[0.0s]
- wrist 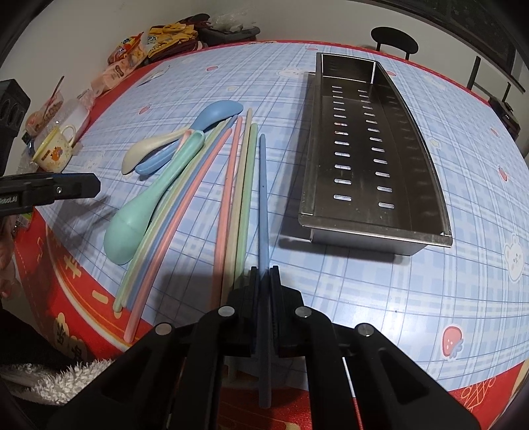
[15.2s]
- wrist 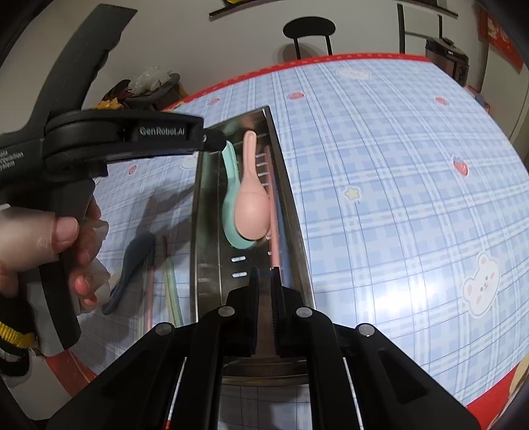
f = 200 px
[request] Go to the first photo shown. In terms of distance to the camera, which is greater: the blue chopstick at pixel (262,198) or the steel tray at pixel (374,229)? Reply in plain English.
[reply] It would be the blue chopstick.
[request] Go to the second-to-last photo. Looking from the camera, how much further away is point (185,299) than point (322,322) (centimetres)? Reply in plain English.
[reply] 5.8 centimetres, approximately.
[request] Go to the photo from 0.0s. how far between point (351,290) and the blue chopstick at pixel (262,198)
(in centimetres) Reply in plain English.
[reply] Straight line: 9.4 centimetres.
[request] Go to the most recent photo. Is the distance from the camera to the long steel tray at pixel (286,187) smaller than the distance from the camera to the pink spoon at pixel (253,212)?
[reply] yes
